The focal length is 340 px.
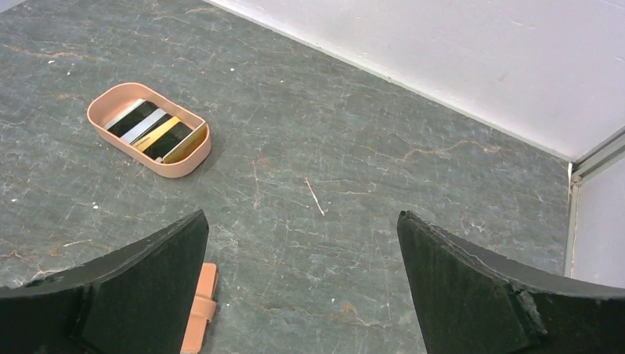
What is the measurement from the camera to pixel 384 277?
0.461 metres

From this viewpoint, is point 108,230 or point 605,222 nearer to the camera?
point 108,230

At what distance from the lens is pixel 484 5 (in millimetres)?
533

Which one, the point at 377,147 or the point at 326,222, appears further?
the point at 377,147

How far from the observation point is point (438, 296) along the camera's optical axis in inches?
4.16

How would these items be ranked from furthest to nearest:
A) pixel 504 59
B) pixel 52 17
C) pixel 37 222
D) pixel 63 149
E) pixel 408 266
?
pixel 52 17 → pixel 504 59 → pixel 63 149 → pixel 37 222 → pixel 408 266

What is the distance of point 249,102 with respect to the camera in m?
0.603

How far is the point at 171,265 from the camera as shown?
10.8 cm

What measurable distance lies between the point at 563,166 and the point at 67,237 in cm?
79.9

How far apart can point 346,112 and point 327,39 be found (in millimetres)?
192

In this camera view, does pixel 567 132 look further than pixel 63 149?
Yes

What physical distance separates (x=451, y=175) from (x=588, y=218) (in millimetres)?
228

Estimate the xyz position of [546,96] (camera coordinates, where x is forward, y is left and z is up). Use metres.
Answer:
(0.590, -0.404, 0.139)

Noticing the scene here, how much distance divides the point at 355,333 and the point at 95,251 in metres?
0.350

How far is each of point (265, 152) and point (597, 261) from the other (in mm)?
525

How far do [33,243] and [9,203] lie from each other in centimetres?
7.7

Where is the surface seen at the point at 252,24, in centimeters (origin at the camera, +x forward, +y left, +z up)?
(72.2, 12.8, 32.6)

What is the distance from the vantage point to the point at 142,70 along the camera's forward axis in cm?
61.4

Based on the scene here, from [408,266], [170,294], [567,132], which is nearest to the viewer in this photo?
[170,294]

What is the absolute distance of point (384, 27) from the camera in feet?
2.087

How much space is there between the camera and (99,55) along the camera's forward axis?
0.623 m

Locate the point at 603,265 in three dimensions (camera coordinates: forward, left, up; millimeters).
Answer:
(490, -418, -128)

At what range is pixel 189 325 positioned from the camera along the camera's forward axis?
0.381 m
